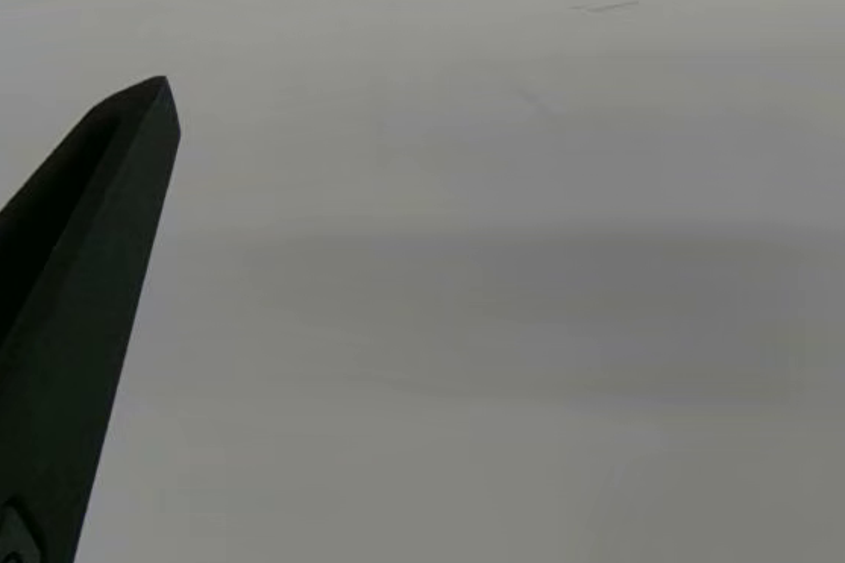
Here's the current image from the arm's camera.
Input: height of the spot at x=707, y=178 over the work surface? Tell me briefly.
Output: Its height is 0 millimetres.
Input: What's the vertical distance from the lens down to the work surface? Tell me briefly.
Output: The camera is at 273 millimetres.
